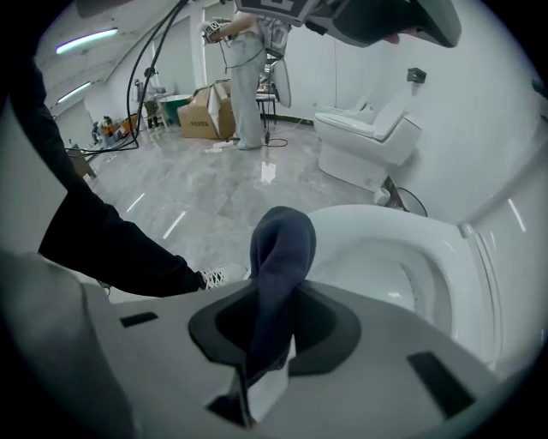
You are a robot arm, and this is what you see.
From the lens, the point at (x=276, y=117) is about 200.7 cm away.
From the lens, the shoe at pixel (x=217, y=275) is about 43.2 cm away.
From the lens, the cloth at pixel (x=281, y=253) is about 9.8 cm away.
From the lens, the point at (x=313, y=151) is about 127.5 cm away.
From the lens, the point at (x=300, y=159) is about 114.2 cm away.
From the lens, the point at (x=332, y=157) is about 92.4 cm away.
